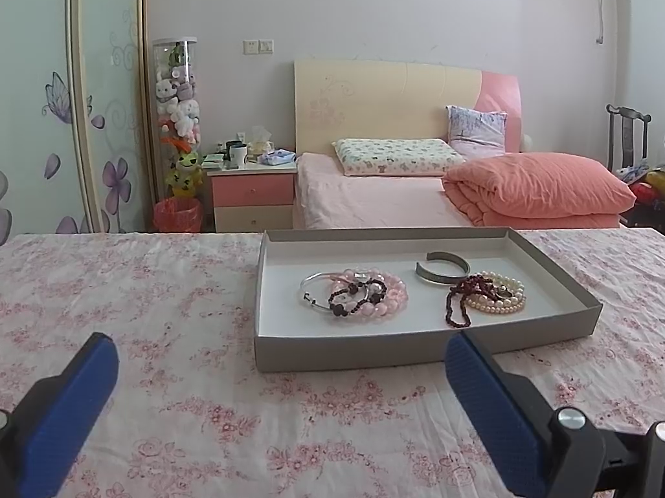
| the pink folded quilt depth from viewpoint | 1.151 m |
